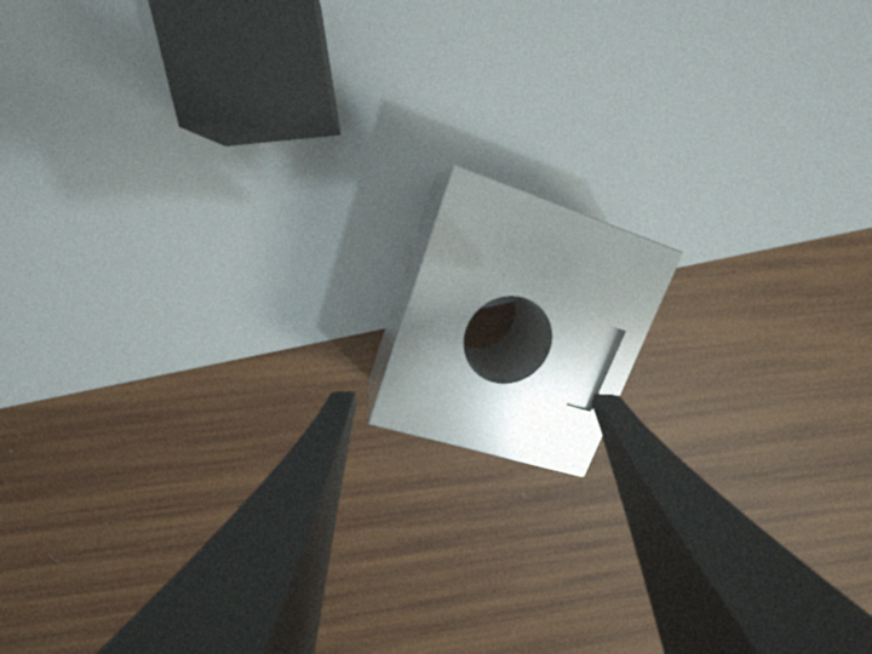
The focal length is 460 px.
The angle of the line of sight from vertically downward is 16 degrees.
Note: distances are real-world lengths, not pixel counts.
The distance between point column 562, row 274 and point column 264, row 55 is 12.2 centimeters.
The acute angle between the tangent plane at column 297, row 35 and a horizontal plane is 0 degrees.
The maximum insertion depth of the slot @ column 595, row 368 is 0.3 centimeters.
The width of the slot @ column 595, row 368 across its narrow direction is 1.2 centimeters.
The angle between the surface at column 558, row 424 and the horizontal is 0 degrees.
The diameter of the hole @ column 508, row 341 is 3.5 centimeters.
